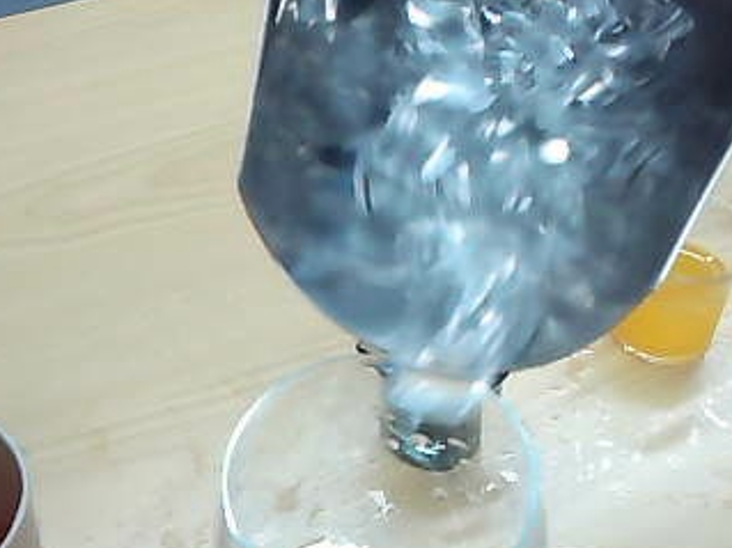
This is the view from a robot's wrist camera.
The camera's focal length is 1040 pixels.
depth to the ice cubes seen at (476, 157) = 226 millimetres
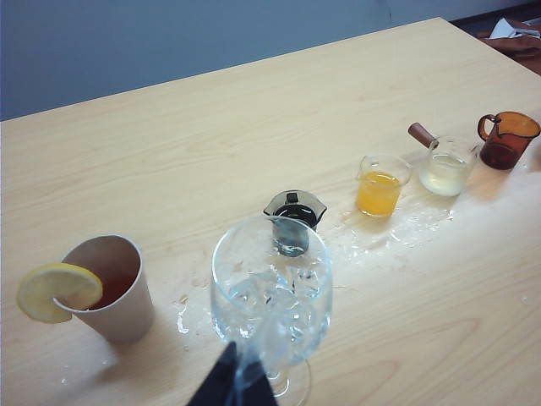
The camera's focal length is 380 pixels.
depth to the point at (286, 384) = 357 millimetres
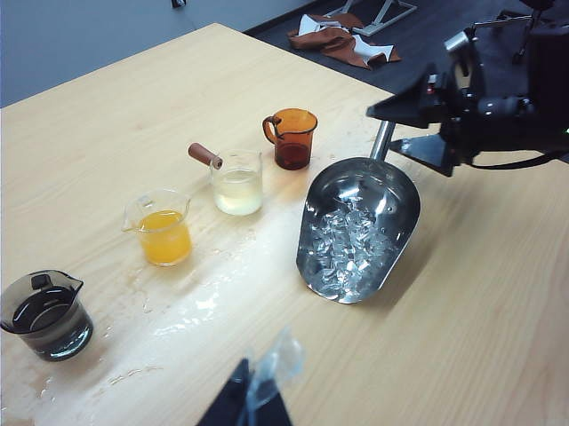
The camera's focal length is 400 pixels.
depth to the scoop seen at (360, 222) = 444 millimetres
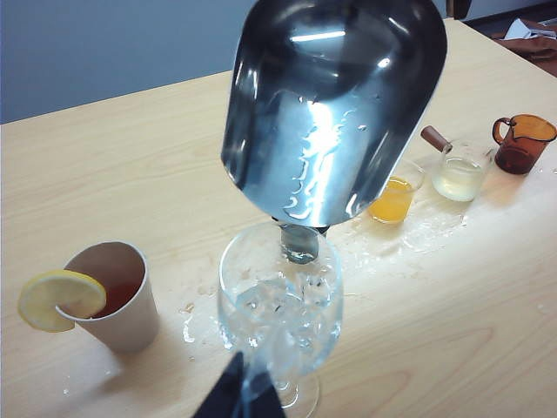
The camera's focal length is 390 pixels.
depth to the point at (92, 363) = 374 millimetres
